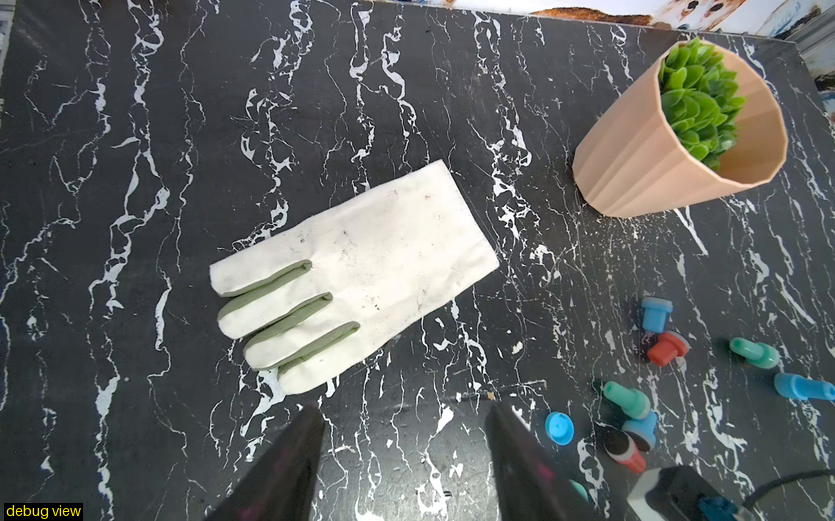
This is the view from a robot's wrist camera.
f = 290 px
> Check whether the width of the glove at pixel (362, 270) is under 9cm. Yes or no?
No.
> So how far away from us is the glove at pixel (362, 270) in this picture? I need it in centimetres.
28.1
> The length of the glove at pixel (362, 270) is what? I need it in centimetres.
24.9
